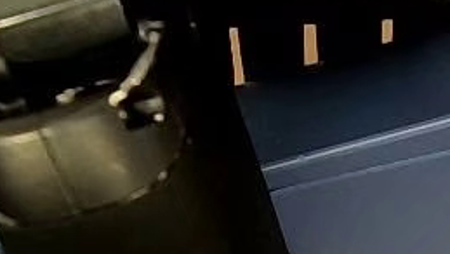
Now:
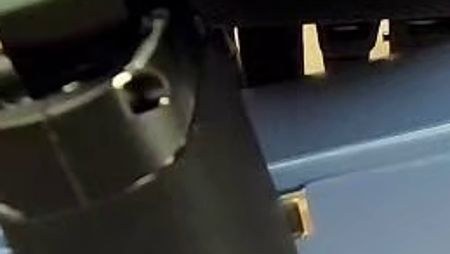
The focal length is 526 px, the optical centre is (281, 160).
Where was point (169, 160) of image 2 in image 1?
moved
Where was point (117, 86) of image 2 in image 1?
moved
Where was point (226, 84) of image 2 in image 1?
on the gripper
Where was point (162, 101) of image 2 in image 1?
moved
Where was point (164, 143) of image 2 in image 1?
moved
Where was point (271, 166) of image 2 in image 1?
moved
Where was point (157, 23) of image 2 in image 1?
on the gripper
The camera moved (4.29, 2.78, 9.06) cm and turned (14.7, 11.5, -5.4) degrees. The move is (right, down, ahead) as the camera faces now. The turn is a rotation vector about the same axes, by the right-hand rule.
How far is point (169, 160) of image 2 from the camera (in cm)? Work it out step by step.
Same point in image 1: it moved, so can't triangulate
Estimated depth ~ 6.4 cm
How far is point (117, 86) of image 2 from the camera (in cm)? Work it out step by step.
Same point in image 1: it moved, so can't triangulate
Estimated depth ~ 6.1 cm
